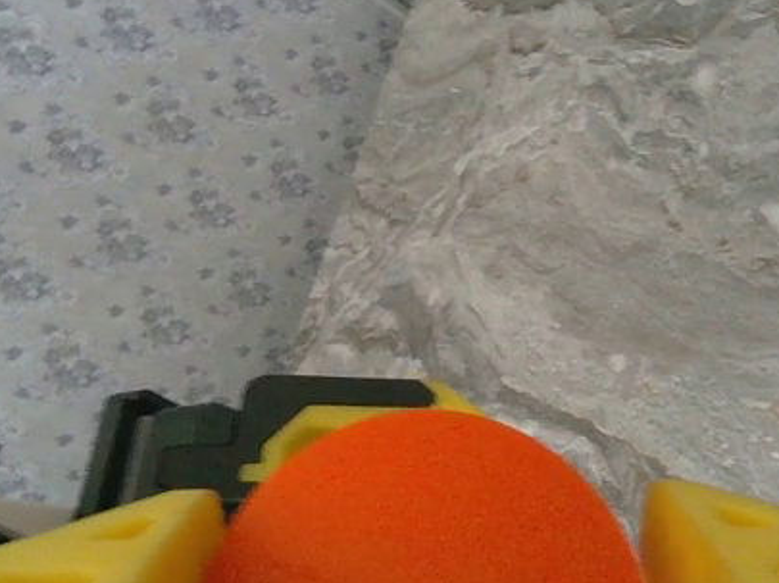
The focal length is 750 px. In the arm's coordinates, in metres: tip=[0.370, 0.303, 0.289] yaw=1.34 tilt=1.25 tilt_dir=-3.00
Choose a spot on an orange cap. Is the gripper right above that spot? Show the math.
Orange cap: pixel (424, 564)
Going straight down, the gripper lands at: (434, 522)
Error right in the picture: about 0.008 m
Error up in the picture: about -0.008 m
Picture right, in the arm's axes = (cos(yaw), sin(yaw)) = (cos(1.34), sin(1.34)) = (0.229, 0.973)
Picture up, in the arm's axes = (-sin(yaw), cos(yaw)) = (-0.973, 0.229)
Move = error right * picture right + error up * picture up = 0.008 * (0.229, 0.973) + (-0.008) * (-0.973, 0.229) = (0.010, 0.006) m
Goal = tip + move = (0.370, 0.303) + (0.010, 0.006) = (0.380, 0.309) m
Distance to move = sqrt(0.010^2 + 0.006^2) = 0.012 m
Lined up (within 0.02 m)? 0.012 < 0.02, so yes
